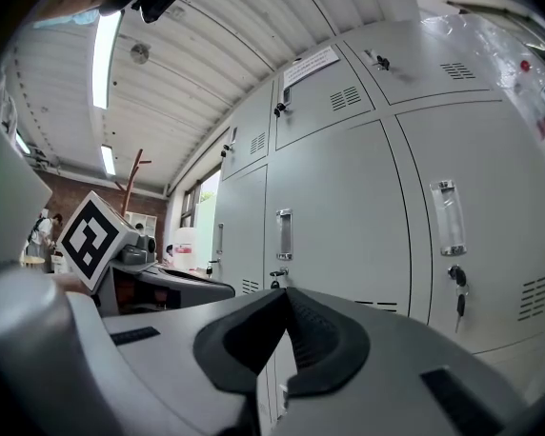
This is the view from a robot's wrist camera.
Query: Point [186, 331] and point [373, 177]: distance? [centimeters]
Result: Roughly 28.0 cm in a straight line.
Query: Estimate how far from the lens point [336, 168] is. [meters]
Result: It's 0.248 m away.
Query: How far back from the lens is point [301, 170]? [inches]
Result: The camera is 12.0 in from point [301, 170].
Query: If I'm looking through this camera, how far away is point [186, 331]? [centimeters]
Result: That's 4.7 cm.
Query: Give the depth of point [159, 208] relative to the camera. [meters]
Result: Depth: 3.774 m.
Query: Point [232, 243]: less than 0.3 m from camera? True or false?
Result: false
